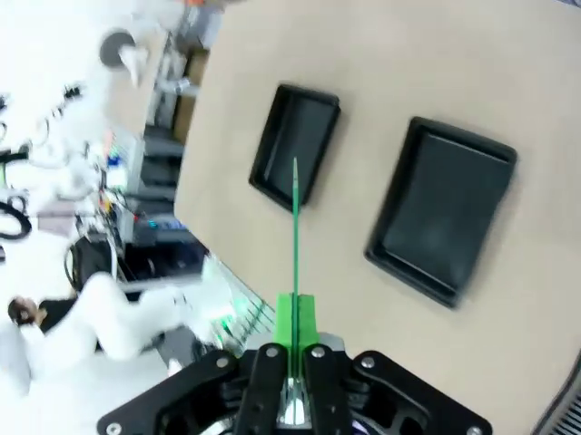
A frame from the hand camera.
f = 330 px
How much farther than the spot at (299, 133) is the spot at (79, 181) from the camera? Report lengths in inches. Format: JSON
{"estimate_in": 37.3}

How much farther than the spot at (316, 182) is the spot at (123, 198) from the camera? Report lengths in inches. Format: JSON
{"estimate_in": 45.2}

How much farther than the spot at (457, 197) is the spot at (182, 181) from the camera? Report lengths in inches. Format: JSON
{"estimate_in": 19.4}

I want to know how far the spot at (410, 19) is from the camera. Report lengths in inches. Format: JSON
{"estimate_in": 14.7}

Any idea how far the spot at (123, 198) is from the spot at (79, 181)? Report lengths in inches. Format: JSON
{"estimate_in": 11.1}

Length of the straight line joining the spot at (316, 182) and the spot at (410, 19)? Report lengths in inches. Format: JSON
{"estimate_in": 11.6}

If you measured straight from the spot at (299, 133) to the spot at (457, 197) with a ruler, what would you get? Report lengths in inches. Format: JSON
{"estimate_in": 11.3}

